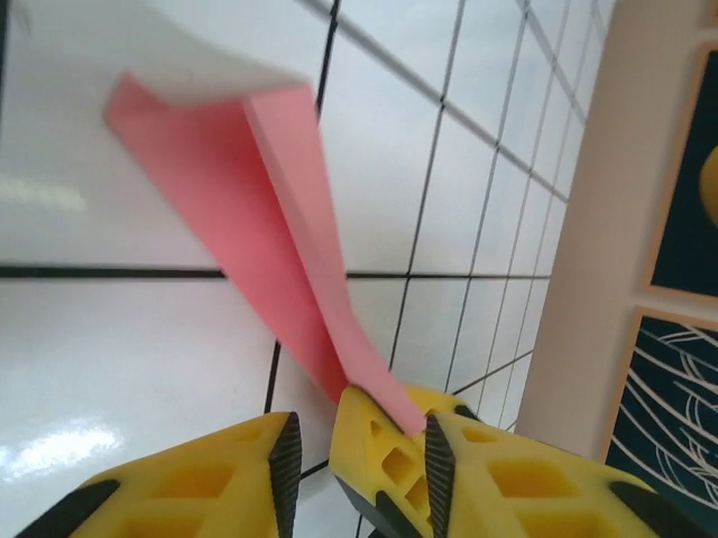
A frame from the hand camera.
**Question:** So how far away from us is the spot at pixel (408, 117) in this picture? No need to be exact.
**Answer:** 0.22 m

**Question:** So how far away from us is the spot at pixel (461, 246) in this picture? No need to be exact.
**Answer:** 0.32 m

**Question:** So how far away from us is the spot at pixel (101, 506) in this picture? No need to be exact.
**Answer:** 0.06 m

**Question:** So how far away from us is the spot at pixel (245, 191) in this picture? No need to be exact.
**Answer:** 0.15 m

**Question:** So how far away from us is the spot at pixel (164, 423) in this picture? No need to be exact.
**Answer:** 0.15 m

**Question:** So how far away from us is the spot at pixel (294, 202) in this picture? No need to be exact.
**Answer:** 0.17 m

